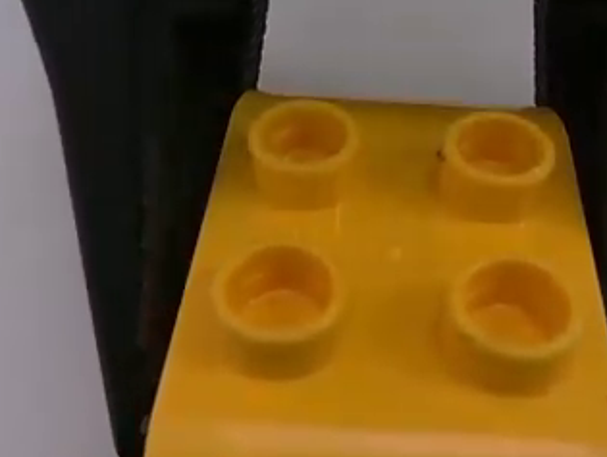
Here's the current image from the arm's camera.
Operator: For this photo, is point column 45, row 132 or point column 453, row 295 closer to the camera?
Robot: point column 453, row 295
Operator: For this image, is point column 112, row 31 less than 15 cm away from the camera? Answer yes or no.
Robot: yes
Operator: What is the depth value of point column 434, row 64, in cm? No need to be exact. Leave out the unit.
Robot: 17
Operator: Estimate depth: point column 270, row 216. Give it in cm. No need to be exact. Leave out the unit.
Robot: 6
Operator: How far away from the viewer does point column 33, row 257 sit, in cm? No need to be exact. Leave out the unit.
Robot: 13
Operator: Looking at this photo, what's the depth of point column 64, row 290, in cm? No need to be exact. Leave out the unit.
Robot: 13
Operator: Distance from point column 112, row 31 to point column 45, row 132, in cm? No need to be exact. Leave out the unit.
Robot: 10
